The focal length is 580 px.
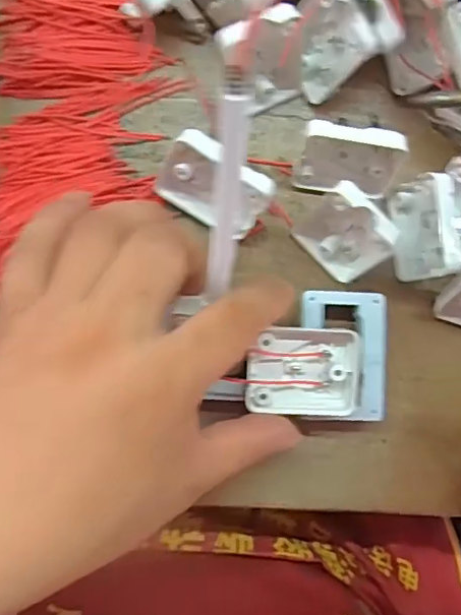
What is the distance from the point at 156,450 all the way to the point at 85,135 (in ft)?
0.525

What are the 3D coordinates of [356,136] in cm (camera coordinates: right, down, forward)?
(5.8, -7.9, 25.8)

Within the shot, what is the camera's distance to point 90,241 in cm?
21.0

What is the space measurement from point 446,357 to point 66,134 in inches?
8.57

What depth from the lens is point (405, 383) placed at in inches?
11.29

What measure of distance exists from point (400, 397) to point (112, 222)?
0.549 feet

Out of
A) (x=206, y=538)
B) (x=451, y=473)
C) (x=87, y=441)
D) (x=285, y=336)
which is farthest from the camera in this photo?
(x=206, y=538)

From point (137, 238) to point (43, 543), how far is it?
0.104 meters

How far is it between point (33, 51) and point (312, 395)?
0.675 ft

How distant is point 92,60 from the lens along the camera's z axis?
0.275 meters

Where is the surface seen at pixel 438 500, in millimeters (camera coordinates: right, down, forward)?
(106, 99, 290)

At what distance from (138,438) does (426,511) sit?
17.5 centimetres

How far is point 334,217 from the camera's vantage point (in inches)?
11.17

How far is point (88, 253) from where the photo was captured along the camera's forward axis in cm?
20.7

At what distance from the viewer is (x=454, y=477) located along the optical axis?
11.40 inches

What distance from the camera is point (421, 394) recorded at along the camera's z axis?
0.947ft

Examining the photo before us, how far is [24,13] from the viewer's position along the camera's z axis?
0.916ft

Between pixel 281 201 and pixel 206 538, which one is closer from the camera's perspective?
pixel 281 201

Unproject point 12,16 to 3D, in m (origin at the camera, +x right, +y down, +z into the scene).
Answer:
(-0.104, -0.140, 0.280)

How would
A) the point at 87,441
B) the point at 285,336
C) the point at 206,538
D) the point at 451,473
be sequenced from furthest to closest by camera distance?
the point at 206,538
the point at 451,473
the point at 285,336
the point at 87,441

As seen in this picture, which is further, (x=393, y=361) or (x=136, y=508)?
(x=393, y=361)

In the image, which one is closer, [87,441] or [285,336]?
[87,441]

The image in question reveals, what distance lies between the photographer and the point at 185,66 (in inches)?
11.26
